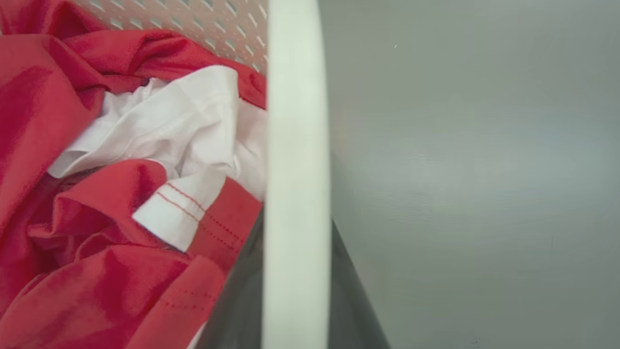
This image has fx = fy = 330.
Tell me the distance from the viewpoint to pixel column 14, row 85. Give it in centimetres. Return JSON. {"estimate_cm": 14.4}
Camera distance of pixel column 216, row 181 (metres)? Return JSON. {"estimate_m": 0.162}
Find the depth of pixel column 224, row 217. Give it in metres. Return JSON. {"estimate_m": 0.160}
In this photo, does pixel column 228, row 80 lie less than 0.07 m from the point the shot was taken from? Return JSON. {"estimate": false}
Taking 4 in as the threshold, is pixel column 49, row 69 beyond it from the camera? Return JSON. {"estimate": true}
